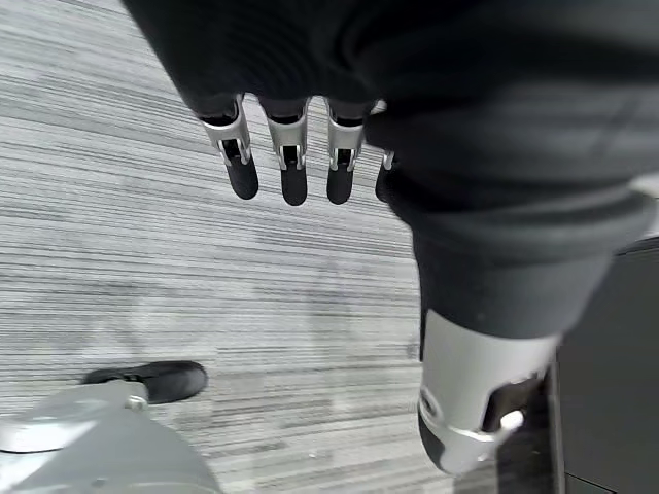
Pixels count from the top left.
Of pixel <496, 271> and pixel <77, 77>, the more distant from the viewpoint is pixel <77, 77>.
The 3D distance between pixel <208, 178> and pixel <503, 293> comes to 640 millimeters.
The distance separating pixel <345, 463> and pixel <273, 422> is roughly 173 millimeters.
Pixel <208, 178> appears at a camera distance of 617 millimeters.
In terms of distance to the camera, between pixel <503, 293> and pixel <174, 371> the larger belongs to pixel <174, 371>.
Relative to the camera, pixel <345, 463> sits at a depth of 632 millimeters.
